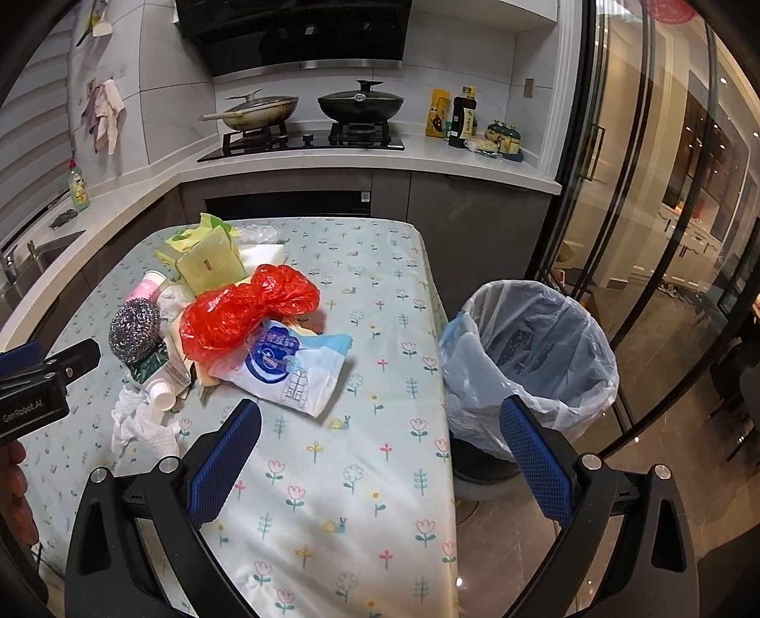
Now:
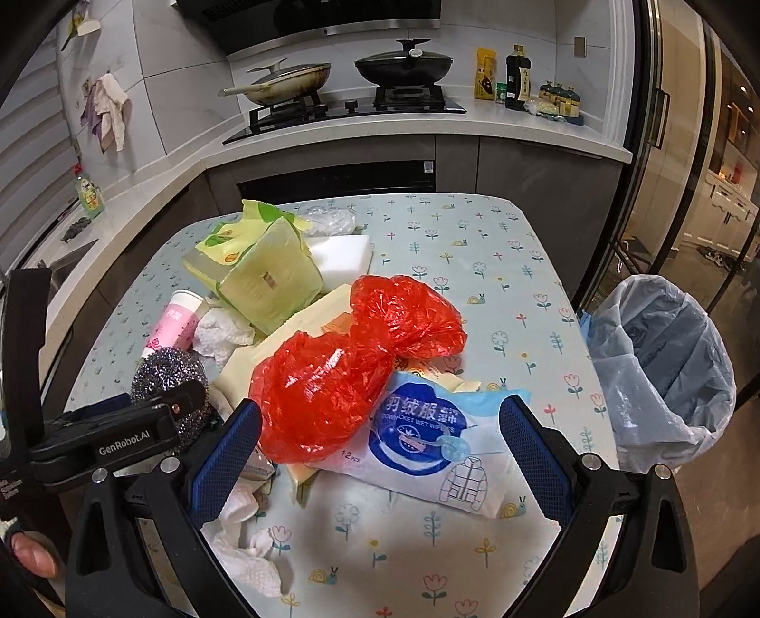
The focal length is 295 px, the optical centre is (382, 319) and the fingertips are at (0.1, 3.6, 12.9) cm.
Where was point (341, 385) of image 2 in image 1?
[227, 309]
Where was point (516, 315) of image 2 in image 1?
[376, 302]
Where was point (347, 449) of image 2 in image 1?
[232, 363]
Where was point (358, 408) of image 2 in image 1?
[235, 325]
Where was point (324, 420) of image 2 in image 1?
[215, 327]
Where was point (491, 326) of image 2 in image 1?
[353, 307]
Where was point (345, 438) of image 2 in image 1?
[225, 342]
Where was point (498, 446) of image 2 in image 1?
[320, 365]
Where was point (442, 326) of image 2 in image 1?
[302, 295]
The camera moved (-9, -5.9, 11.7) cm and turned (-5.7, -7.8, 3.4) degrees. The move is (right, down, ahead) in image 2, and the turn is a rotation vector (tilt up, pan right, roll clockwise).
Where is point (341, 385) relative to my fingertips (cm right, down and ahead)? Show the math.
Same point in image 1: (227, 309)
Lens distortion: large, but it mostly cancels out here
Corrected for the turn = (227, 309) rotated by (5.7, 7.8, -3.4) degrees = (273, 288)
Disparity in y = 288 - 385 = -97 px
Pixels from centre = 288 - 319 = -31 px
Depth = (focal length * move down - pixels from centre * move ahead) / disparity = (295 * (-5.9) - (-31) * 11.7) / (-97) = (-1740.5 - (-362.7)) / (-97) = -1377.8 / (-97) = 14.2 cm
Right of the camera = (x - centre x) * depth / focal length = (341 - 382) * 14.2 / 295 = -2.0 cm
Down from the camera = (y - centre y) * depth / focal length = (385 - 319) * 14.2 / 295 = 3.2 cm
Offset = (right, down, depth) - fingertips = (-2.0, 3.2, 14.2) - (0.1, 3.6, 12.9) = (-2.1, -0.4, 1.3) cm
Between the fingers? maybe
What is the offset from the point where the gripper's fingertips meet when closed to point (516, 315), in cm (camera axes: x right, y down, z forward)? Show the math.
Same point in image 1: (376, 302)
Lens distortion: too large to triangulate
Depth by eye ≈ 27.0 cm
Right of the camera ≈ 13.2 cm
Down from the camera ≈ -0.4 cm
Offset = (right, down, depth) - fingertips = (13.2, -0.4, 27.0) - (0.1, 3.6, 12.9) = (13.1, -4.0, 14.1) cm
Between the fingers? no
